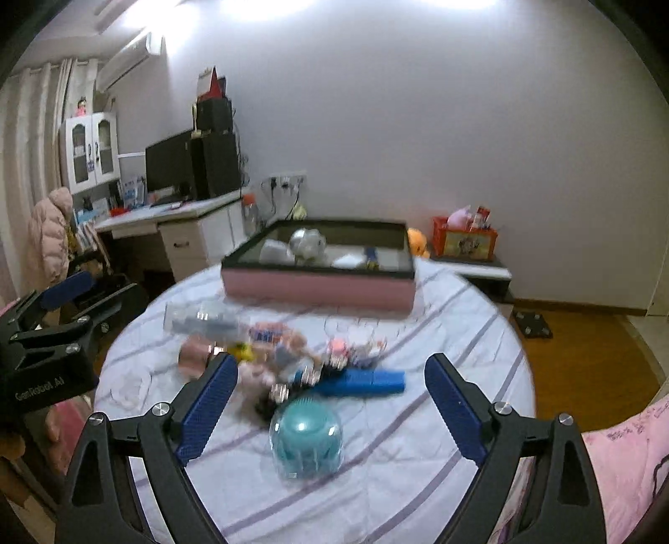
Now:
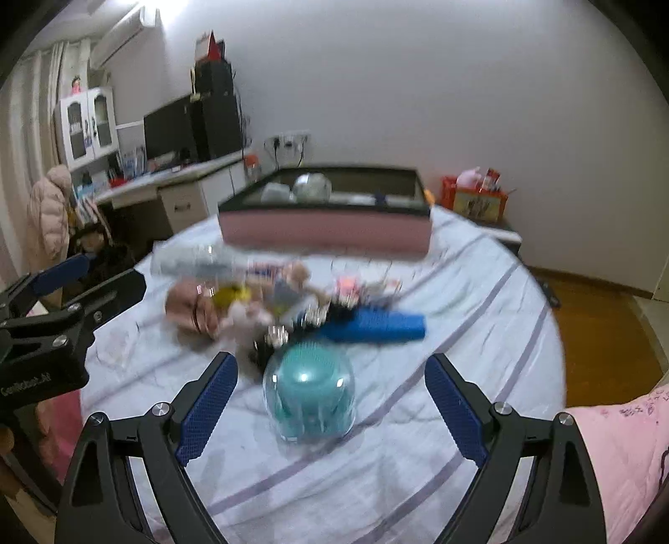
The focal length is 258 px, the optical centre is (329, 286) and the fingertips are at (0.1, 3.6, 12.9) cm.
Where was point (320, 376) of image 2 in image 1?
[315, 426]
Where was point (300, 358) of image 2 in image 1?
[298, 411]
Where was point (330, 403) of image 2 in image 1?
[323, 447]
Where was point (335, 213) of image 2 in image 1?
[328, 275]
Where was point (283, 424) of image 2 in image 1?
[285, 465]
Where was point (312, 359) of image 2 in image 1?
[308, 411]
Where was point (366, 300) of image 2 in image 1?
[354, 360]
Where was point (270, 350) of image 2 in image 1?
[273, 405]
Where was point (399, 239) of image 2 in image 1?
[386, 299]
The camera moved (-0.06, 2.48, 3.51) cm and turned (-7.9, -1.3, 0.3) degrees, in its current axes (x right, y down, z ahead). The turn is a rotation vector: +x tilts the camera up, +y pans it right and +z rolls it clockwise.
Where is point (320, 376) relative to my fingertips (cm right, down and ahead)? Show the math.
Match in image 1: (315, 426)
Lens distortion: too large to triangulate
Depth by eye: about 14.2 cm
Right of the camera: about -0.5 cm
Down from the camera: about 5.2 cm
From the fingertips = (right, down, depth) - fingertips = (-0.5, 5.2, 14.2) - (0.1, 3.6, 12.9) = (-0.6, 1.6, 1.3) cm
Between the fingers? maybe
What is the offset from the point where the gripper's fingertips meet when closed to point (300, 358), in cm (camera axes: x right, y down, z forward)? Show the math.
Match in image 1: (298, 411)
Lens distortion: too large to triangulate
Depth by eye: about 15.4 cm
Right of the camera = (x - centre x) * depth / focal length = (300 - 329) * 15.4 / 258 = -1.7 cm
Down from the camera = (y - centre y) * depth / focal length = (358 - 286) * 15.4 / 258 = 4.3 cm
From the fingertips = (right, down, depth) - fingertips = (-1.7, 4.3, 15.4) - (0.1, 3.6, 12.9) = (-1.8, 0.7, 2.5) cm
Between the fingers? no
